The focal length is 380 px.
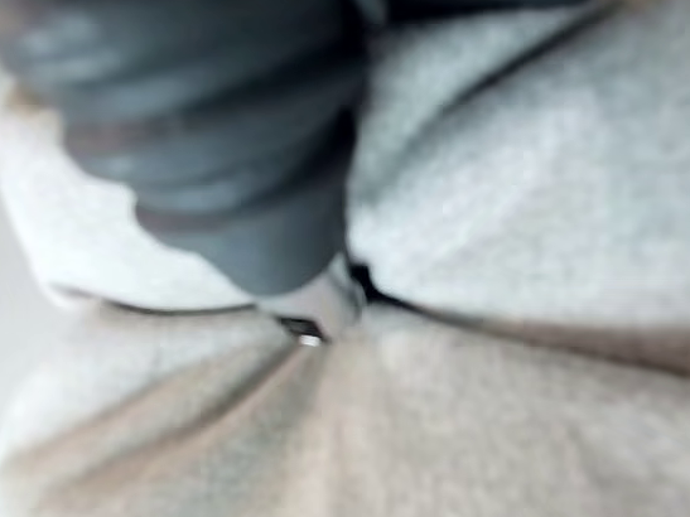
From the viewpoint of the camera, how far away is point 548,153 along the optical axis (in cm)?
6.6

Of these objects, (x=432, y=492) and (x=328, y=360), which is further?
(x=328, y=360)

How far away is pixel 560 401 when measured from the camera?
0.07 m

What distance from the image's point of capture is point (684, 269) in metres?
0.07

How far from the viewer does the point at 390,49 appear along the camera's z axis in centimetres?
6.3

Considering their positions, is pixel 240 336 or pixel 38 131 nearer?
pixel 38 131

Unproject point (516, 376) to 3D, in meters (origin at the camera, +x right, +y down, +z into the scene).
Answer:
(0.035, 0.024, 0.077)

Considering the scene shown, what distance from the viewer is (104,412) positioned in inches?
3.88

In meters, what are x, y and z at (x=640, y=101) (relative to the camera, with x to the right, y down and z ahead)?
(0.049, -0.026, 0.062)

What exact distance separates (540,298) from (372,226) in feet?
0.12

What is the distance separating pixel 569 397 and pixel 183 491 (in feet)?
0.27

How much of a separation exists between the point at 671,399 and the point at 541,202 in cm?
4.3

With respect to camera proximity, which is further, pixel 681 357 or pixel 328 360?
pixel 328 360

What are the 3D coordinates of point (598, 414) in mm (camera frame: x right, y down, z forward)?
(47, 29, 69)

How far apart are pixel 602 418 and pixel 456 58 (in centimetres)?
6.9

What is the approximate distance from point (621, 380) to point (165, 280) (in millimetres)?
100

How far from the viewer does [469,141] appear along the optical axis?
6.8 centimetres

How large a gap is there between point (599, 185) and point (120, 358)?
4.52 inches

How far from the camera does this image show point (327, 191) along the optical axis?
6.0cm

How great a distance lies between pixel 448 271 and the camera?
78 mm

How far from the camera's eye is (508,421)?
0.07 metres
